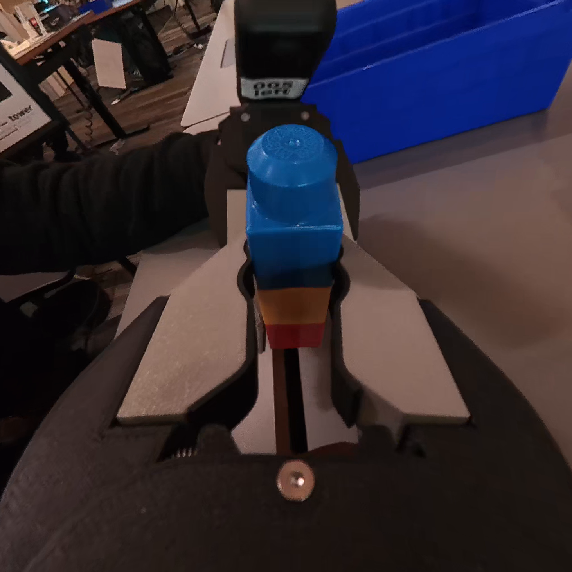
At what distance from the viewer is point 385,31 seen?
40.3 cm

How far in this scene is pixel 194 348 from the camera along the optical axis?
3.10 inches

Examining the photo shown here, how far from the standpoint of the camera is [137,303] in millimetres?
329

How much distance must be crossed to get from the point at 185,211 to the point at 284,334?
22.8cm

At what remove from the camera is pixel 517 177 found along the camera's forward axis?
27.4cm

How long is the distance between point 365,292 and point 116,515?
0.074 metres

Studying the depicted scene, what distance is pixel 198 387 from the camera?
0.070 m

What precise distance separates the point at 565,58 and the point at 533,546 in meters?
0.399

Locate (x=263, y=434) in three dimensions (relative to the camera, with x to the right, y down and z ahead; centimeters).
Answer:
(-1.5, 9.7, 21.7)

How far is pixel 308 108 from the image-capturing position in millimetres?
209

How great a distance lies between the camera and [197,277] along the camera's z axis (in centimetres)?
10.2

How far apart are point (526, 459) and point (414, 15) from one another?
1.737 feet

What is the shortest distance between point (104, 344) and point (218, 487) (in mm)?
551

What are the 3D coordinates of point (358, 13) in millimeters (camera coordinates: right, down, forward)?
(96, -361, 388)

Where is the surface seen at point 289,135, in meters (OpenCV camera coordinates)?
(0.001, -0.044, 0.088)

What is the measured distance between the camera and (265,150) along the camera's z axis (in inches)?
3.39

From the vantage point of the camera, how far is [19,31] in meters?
3.265

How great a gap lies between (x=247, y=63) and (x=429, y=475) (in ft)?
0.589
